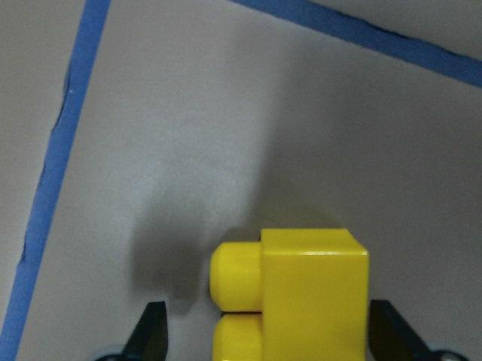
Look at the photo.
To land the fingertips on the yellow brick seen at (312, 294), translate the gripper 1.3 cm to the right, 2.1 cm up and 3.4 cm back.
